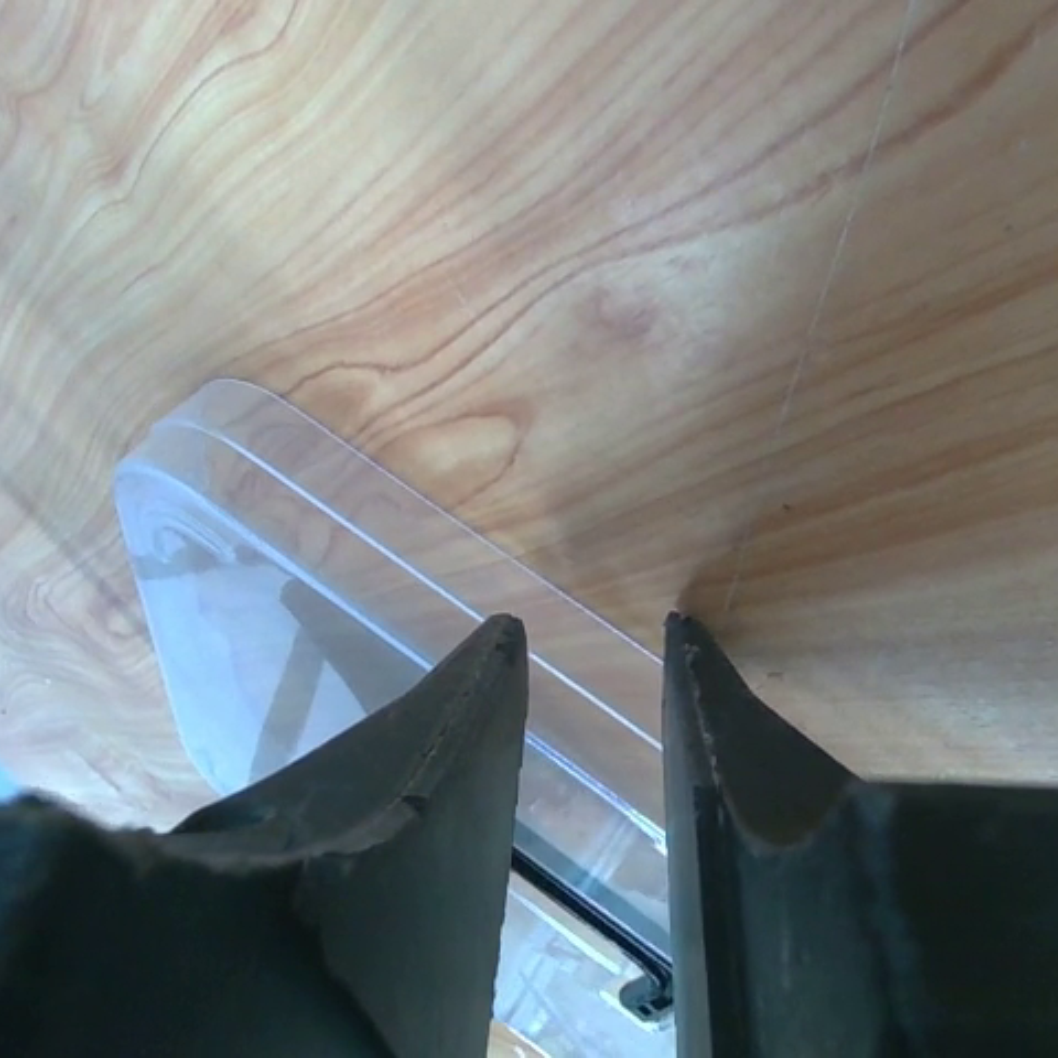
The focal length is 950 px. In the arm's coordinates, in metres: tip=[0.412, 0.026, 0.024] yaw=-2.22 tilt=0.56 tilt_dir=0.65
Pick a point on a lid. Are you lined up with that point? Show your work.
Lid: at (316, 578)
Spot straight below the gripper: (614, 600)
Error right in the image ≈ -0.073 m
Error up in the image ≈ -0.028 m, after correcting for the viewing angle (in raw pixels, the point is above the landing spot)
Image right, in the arm's axes = (cos(yaw), sin(yaw)) = (cos(-2.22), sin(-2.22)) = (-0.605, -0.797)
Image up, in the arm's axes = (-sin(yaw), cos(yaw)) = (0.797, -0.605)
Move = error right · image right + error up · image up = -0.073 · (-0.605, -0.797) + (-0.028) · (0.797, -0.605) = (0.022, 0.075) m
Target = tip + move = (0.412, 0.026) + (0.022, 0.075) = (0.434, 0.101) m
Length of the move = √(0.022² + 0.075²) = 0.078 m
Lined up (within 0.02 m)? 0.078 ≥ 0.02, so no
